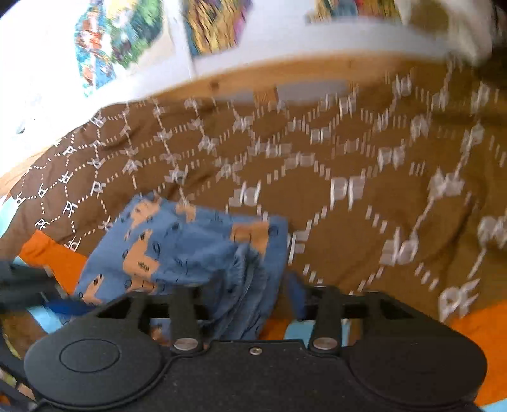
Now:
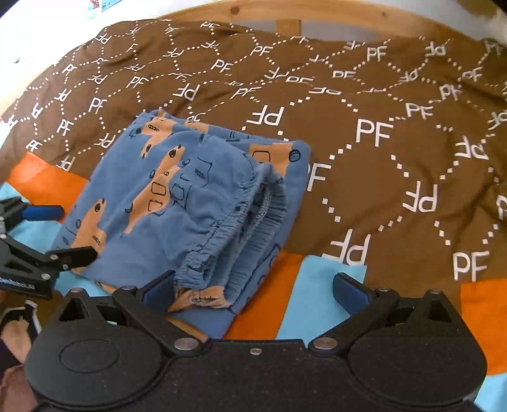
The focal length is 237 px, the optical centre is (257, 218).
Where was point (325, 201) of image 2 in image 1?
[307, 267]
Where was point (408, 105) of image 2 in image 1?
[380, 150]
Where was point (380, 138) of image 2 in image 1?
[354, 193]
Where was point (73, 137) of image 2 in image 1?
[78, 218]
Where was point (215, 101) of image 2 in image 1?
[203, 181]
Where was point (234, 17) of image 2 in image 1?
[214, 91]
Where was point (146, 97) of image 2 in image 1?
[141, 181]
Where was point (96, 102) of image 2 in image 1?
[96, 186]
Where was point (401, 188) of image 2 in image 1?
[380, 238]
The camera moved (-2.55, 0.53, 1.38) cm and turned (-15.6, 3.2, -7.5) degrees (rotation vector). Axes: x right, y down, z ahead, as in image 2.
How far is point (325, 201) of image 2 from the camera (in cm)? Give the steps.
Same point in image 1: (307, 267)
Lens distortion: small
Without the rotation = (307, 267) rotated by (15.6, -3.2, 7.5) degrees = (290, 207)
Disparity in x = 290 - 325 = -35 px
Pixels from centre = 290 - 257 = 33 px
Depth = (focal length × move right - pixels from centre × move ahead) / disparity = (237 × (-2.55) - 33 × 1.38) / (-35) = (-604.35 - 45.54) / (-35) = -649.89 / (-35) = 18.6 cm
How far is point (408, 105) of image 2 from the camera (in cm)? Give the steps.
Same point in image 1: (380, 150)
Lens distortion: too large to triangulate
Estimated depth ≈ 18.7 cm
